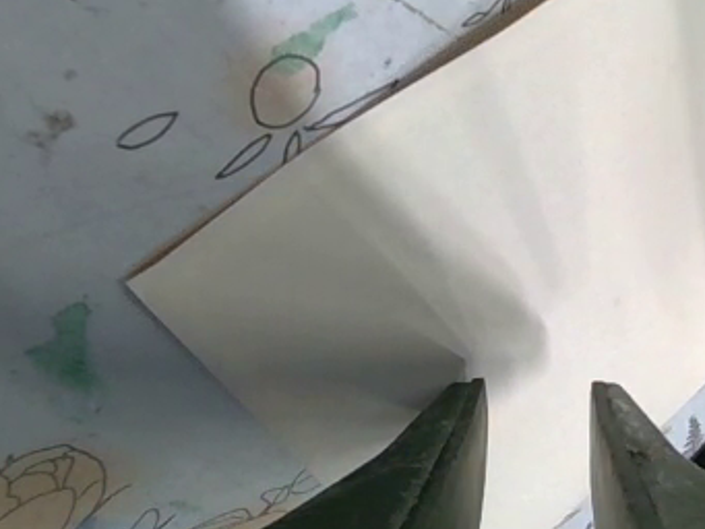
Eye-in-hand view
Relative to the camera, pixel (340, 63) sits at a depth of 99 mm.
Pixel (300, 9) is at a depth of 93 mm.
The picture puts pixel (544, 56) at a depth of 114 mm.
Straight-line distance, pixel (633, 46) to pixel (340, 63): 47 mm.
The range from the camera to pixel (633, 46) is 122 mm.
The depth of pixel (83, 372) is 106 mm.
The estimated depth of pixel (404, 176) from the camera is 113 mm.
